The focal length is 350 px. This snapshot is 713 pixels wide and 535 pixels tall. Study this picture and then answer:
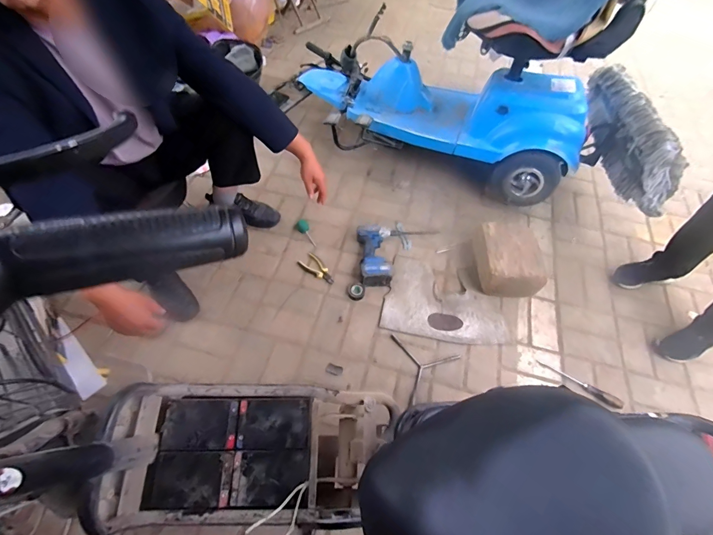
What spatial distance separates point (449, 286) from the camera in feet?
3.99

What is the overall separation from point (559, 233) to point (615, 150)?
344 millimetres

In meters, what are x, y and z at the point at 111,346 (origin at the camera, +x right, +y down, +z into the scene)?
(-0.729, 0.235, 1.041)

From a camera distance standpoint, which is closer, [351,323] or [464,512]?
[464,512]

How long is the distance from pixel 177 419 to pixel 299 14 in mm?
2296

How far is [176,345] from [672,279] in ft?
5.46

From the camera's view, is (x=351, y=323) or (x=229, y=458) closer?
(x=229, y=458)

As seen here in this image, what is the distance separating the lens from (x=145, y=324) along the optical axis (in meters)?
0.79

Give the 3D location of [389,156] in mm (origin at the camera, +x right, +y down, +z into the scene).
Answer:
(146, -493, 1554)

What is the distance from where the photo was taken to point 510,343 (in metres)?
1.14

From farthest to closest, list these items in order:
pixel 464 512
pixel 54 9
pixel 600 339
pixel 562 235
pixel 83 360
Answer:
1. pixel 562 235
2. pixel 600 339
3. pixel 83 360
4. pixel 54 9
5. pixel 464 512

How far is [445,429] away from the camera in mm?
379

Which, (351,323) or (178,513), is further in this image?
(351,323)

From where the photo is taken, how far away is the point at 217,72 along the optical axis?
94.1 centimetres

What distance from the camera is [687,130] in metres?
1.70

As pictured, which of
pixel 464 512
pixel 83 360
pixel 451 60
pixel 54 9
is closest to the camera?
pixel 464 512

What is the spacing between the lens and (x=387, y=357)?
3.544 ft

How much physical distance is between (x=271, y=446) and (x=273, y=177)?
41.54 inches

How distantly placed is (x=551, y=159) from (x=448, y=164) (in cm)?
44.9

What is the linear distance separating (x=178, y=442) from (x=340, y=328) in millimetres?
536

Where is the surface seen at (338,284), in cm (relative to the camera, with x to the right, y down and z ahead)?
(-6.1, 5.9, 119.6)

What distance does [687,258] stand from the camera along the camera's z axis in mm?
1127

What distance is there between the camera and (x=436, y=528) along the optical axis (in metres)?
0.33
